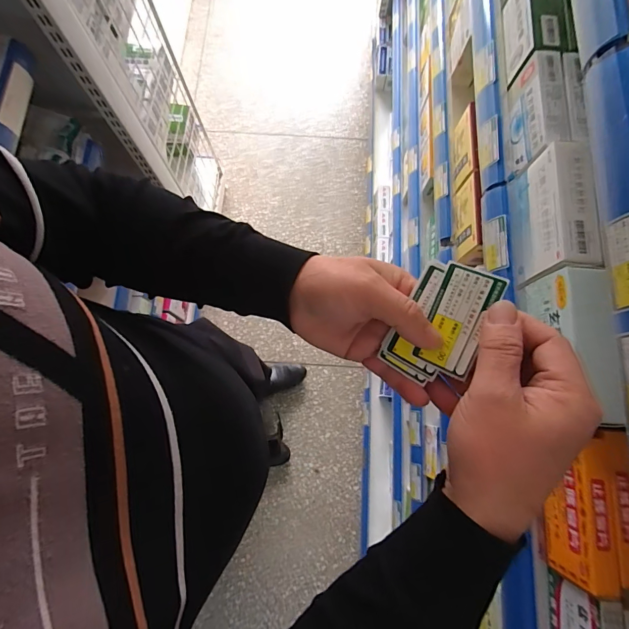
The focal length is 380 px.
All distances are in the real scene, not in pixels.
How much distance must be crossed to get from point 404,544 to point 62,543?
18.4 centimetres

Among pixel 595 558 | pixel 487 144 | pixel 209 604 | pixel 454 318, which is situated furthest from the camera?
pixel 209 604

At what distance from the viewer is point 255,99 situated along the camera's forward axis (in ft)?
5.363

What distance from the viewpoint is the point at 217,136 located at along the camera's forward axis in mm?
1564

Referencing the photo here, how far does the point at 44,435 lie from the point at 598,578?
1.424 feet

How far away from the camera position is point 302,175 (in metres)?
1.546

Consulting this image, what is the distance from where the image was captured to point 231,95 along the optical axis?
162.6 cm

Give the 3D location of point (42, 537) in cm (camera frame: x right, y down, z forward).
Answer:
(-11.9, 9.8, 16.5)

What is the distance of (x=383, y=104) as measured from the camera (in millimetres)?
1498

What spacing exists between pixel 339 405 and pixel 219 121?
1258 mm

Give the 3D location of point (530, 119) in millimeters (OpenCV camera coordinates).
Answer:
(264, -238, 461)

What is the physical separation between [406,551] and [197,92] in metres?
1.835

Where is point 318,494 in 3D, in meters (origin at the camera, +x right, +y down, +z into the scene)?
(0.013, 0.612, 1.279)

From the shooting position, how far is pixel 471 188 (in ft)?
2.100

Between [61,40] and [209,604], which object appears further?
[209,604]

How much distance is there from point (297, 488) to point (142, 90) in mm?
1210

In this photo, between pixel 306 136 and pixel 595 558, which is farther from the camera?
pixel 306 136

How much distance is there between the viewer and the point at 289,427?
1.317 m

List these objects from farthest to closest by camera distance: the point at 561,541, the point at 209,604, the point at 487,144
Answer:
the point at 209,604, the point at 487,144, the point at 561,541

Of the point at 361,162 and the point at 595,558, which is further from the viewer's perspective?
the point at 361,162

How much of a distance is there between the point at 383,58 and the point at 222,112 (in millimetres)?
690

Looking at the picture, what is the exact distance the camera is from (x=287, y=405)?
1330 millimetres

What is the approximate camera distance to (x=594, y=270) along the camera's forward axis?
37.6 centimetres
